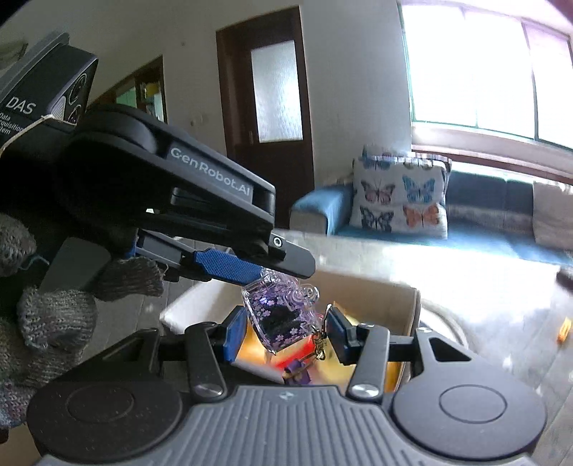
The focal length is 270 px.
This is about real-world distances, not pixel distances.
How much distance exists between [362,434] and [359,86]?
212.3cm

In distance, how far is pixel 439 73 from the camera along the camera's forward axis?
184.3cm

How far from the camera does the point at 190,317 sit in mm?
339

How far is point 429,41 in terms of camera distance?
5.629 ft

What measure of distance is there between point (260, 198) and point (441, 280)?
16.93 inches

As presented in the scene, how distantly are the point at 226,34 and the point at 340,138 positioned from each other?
61.35 inches

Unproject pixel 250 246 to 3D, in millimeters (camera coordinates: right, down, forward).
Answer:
(-18, -1, 140)

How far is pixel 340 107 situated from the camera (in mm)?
1806

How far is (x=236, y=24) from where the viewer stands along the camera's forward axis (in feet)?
5.939

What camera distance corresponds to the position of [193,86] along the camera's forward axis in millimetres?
2232

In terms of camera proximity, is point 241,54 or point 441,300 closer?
point 441,300

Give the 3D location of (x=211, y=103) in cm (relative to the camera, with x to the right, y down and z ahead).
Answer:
(-71.0, -139.0, 224.1)

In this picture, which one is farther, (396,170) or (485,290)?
(396,170)

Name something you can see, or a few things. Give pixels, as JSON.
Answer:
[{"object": "box", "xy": [408, 305]}]

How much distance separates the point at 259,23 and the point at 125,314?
2545 millimetres

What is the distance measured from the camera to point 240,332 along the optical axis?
0.364 feet

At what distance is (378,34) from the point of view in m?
1.434
